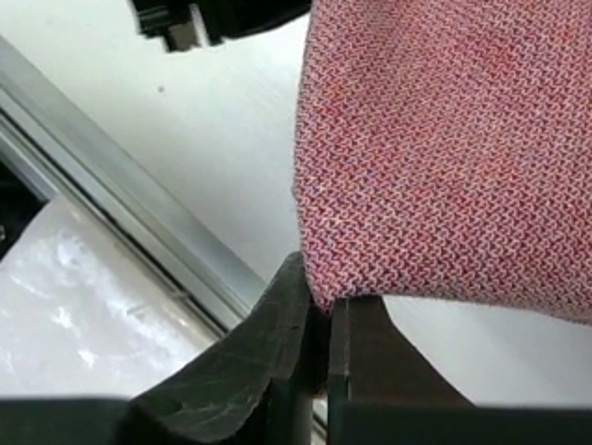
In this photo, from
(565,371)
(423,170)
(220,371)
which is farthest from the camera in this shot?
(565,371)

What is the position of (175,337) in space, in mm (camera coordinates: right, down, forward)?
(-69, 66, 436)

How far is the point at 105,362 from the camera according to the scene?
450mm

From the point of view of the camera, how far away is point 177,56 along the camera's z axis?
459 millimetres

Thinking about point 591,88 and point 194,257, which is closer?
point 591,88

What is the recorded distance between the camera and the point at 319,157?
0.13 meters

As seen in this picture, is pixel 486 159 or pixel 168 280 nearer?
pixel 486 159

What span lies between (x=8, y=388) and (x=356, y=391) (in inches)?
17.35

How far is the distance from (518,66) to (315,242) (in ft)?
0.18

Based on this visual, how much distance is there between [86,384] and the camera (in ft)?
1.49

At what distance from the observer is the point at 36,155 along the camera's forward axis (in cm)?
48.9

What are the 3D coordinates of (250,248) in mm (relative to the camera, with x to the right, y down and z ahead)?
(-26, 15, 438)

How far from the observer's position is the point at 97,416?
0.114 feet

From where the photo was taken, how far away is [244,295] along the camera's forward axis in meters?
0.44

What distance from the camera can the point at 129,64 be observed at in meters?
0.47

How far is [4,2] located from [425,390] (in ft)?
1.66

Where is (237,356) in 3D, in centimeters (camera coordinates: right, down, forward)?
(-0.7, 1.7, 9.3)

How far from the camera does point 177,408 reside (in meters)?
0.07

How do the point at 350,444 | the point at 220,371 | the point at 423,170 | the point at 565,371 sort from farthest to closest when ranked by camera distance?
the point at 565,371, the point at 423,170, the point at 220,371, the point at 350,444

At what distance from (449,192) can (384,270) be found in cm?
1.9

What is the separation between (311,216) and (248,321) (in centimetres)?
2.4

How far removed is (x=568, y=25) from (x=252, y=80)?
312 millimetres

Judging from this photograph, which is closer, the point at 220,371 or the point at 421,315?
the point at 220,371
